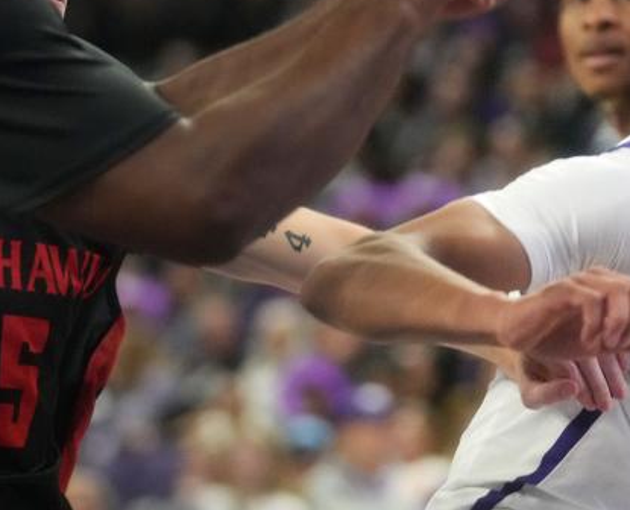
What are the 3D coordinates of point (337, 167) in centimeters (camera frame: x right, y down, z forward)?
(3, -11, 279)

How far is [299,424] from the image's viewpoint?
1053 centimetres

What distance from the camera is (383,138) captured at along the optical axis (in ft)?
49.7

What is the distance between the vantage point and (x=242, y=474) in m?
10.2

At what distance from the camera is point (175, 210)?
2.76m

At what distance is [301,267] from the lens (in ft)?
14.4

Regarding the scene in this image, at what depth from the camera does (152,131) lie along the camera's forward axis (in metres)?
2.78

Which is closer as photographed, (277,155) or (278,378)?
(277,155)

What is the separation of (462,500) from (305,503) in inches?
223

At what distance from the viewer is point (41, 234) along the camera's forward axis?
4.06 m

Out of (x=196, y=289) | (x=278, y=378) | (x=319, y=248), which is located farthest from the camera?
(x=196, y=289)

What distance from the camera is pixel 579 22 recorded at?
569 centimetres

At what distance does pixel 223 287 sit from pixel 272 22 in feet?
12.0

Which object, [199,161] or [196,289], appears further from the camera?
[196,289]

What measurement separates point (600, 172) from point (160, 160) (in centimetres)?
154

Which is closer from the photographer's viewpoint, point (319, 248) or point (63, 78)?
point (63, 78)

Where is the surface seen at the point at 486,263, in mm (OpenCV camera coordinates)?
(292, 14, 3902)

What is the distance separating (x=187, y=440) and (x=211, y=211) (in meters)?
8.68

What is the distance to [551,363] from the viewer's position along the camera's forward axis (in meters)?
3.69

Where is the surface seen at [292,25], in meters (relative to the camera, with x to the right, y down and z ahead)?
(-0.03, -0.33, 3.28)

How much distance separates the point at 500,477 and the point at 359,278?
788 mm

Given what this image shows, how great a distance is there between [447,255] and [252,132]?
1.14m

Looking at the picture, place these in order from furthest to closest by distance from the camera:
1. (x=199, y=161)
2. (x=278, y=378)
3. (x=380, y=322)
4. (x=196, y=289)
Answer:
(x=196, y=289) > (x=278, y=378) > (x=380, y=322) > (x=199, y=161)
